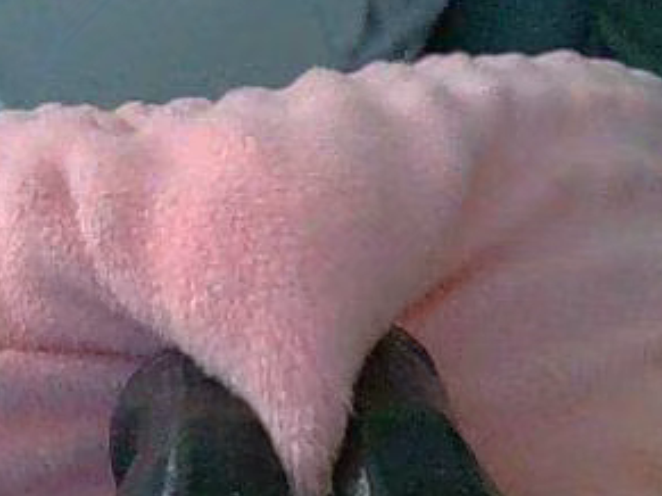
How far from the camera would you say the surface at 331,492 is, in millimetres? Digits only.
69
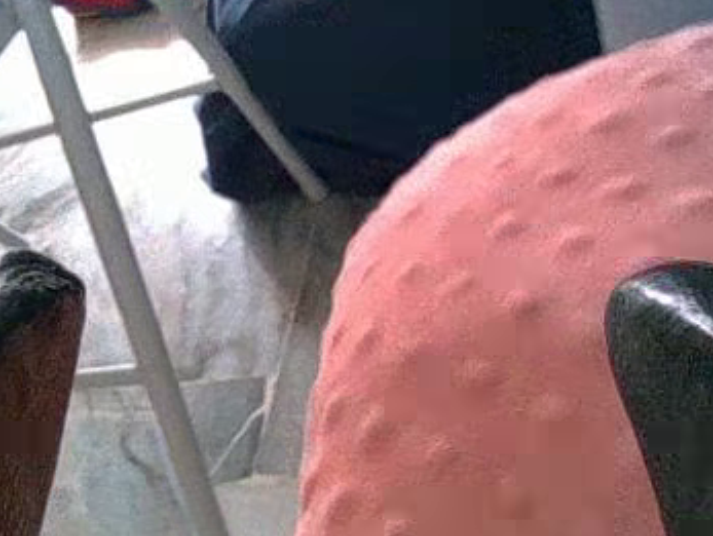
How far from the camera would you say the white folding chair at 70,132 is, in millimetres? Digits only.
496
